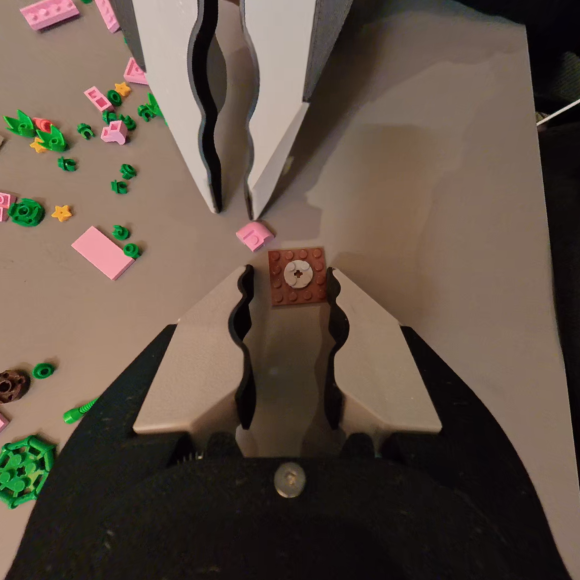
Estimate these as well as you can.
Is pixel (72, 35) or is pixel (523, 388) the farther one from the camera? pixel (72, 35)
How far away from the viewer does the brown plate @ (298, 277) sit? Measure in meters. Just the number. 0.151
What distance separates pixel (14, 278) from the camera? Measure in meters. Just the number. 0.150
